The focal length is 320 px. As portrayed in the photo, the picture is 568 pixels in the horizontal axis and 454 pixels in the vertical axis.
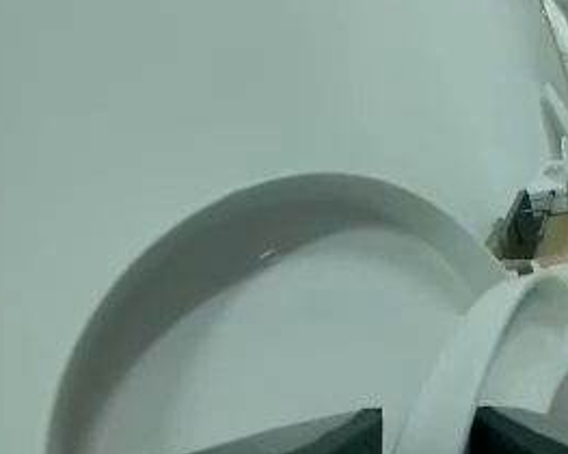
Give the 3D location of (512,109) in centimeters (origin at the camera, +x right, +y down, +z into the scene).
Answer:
(86.4, -50.5, 104.9)

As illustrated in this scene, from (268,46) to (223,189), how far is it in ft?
0.754

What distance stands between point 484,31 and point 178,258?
1.425m

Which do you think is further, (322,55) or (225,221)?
(322,55)

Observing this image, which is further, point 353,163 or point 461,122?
point 461,122

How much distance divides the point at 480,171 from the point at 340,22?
1.766 feet

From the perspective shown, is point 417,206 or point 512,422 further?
point 417,206

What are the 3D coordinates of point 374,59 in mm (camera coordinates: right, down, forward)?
(157, -335, 602)

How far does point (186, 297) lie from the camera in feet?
0.463

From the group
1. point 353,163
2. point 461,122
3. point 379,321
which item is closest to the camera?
point 379,321

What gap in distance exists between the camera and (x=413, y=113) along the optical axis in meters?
0.645

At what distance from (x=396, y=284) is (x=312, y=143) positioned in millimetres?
326

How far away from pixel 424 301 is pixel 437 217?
62mm

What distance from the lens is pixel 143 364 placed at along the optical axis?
126 mm

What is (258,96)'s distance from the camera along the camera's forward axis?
45.1 centimetres

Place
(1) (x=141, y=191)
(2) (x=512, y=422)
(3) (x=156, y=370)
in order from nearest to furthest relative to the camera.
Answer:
(2) (x=512, y=422), (3) (x=156, y=370), (1) (x=141, y=191)

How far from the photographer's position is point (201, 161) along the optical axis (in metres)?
0.398

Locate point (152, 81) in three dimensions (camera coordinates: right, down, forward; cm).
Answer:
(-15.6, -16.1, 38.0)

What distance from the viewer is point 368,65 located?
0.587 m

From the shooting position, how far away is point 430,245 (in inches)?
8.75

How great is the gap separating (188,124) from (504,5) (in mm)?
1861

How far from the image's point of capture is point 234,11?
44.8 cm

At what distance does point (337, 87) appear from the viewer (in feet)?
1.755
